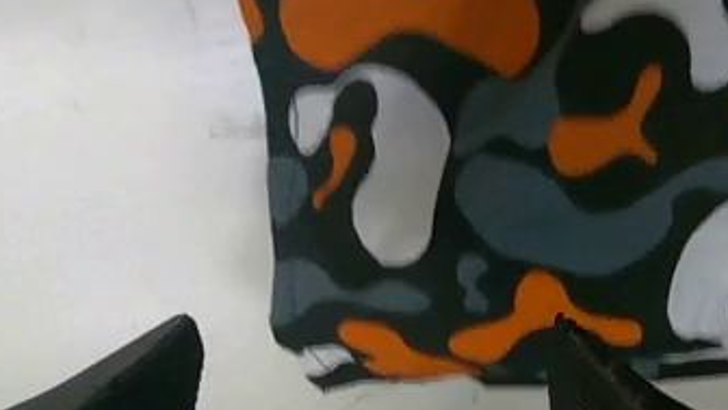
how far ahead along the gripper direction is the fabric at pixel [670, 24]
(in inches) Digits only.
2.9
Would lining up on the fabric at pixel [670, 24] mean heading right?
yes
